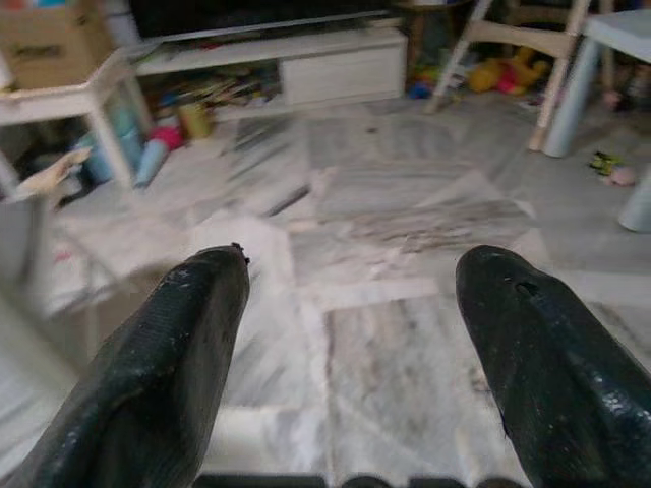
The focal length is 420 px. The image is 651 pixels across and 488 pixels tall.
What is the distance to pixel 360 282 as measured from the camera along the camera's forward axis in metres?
1.094

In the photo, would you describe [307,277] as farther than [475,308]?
Yes

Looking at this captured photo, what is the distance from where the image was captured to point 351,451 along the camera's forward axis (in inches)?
30.85

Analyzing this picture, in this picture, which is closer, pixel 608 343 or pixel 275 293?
pixel 608 343

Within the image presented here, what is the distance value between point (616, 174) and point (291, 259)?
3.521ft

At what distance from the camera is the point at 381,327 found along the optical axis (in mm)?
981

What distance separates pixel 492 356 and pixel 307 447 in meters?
0.809

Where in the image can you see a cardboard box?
(52, 40)

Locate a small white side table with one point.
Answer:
(70, 102)

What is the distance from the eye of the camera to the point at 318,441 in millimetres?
802

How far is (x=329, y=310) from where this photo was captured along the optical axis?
103.1 centimetres

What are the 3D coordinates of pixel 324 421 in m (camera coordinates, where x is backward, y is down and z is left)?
(-0.829, 0.359, 0.009)

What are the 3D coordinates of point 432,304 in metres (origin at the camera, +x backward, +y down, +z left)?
(-1.021, 0.154, -0.254)

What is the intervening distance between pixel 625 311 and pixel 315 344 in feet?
2.365

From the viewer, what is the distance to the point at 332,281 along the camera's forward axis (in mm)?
1102

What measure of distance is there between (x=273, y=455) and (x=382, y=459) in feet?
0.681

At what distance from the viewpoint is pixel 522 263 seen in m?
0.083

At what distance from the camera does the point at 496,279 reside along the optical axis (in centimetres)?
8.2

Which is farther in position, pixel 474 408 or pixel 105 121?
pixel 105 121
